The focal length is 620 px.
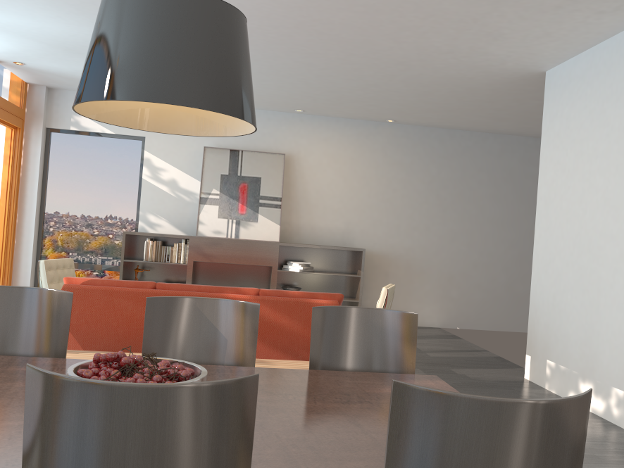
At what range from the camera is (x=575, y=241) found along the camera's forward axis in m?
5.54

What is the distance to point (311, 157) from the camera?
9.58 metres

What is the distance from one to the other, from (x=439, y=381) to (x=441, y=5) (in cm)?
332

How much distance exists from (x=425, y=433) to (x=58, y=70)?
25.9ft

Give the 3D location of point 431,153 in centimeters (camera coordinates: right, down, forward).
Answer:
(188, -128, 979)

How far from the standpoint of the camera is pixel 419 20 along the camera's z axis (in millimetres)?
5187

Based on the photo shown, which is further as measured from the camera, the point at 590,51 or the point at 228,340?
the point at 590,51

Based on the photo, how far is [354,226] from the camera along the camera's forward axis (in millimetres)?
9657

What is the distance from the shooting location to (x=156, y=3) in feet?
5.79

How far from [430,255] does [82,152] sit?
5.50 metres

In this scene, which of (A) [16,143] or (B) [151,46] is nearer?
(B) [151,46]

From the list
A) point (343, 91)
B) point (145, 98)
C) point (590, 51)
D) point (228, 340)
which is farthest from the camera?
point (343, 91)

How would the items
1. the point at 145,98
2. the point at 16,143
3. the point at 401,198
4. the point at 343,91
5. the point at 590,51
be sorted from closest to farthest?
the point at 145,98
the point at 590,51
the point at 343,91
the point at 16,143
the point at 401,198

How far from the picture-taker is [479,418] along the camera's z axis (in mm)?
1274

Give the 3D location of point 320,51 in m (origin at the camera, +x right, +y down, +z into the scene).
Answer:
(0.08, -1.84, 6.27)

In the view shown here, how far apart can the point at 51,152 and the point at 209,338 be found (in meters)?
7.48

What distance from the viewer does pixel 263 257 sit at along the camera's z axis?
28.9ft

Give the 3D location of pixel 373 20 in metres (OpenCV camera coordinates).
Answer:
(0.52, -1.81, 5.29)

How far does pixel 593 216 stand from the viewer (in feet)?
17.4

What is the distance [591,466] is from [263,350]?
234cm

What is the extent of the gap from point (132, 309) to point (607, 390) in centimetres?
373

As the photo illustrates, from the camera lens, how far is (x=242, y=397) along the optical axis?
1.30 meters

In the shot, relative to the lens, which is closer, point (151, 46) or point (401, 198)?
point (151, 46)
